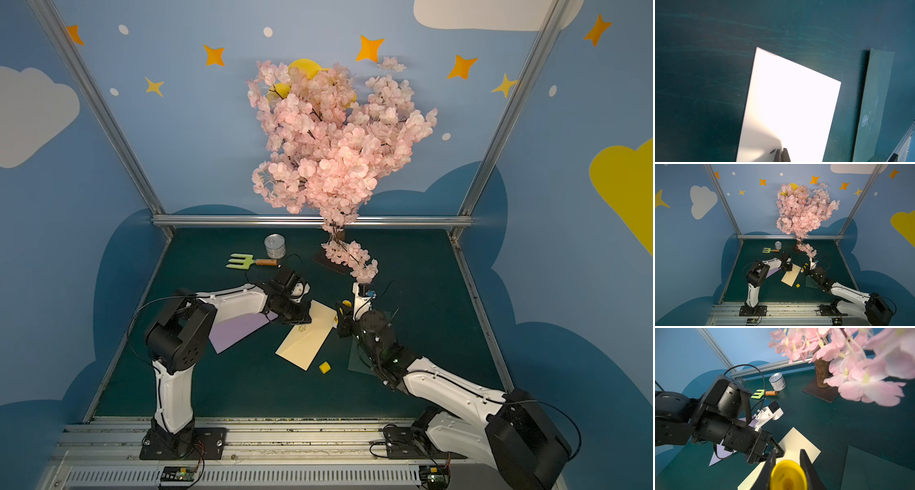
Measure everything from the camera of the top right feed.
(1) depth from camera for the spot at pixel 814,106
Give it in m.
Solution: 0.110m.
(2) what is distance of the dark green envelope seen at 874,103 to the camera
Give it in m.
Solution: 0.192m.
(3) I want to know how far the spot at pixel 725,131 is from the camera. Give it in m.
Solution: 0.069m.
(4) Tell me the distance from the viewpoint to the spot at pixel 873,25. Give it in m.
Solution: 0.151m.
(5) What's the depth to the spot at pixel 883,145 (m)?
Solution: 0.266m.
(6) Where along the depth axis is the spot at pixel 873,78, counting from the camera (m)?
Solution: 0.171m.
